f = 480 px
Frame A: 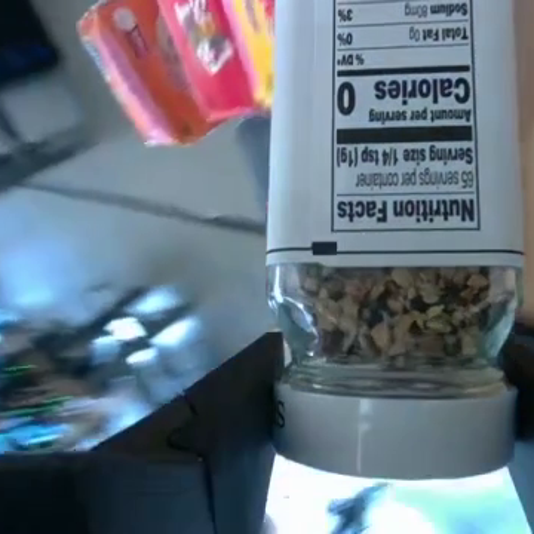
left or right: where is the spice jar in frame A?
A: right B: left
A: right
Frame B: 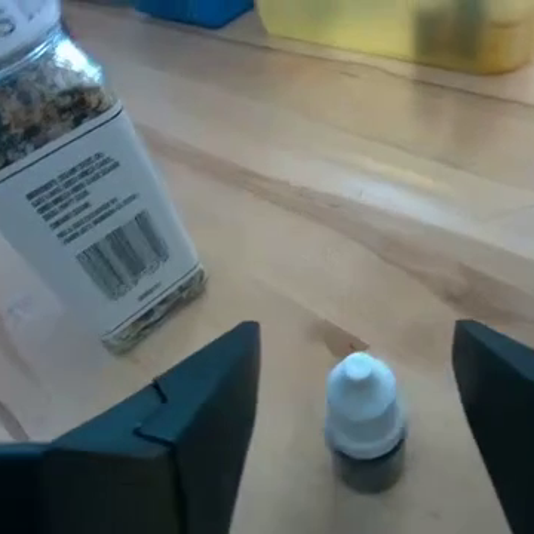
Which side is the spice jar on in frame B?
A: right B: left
B: left
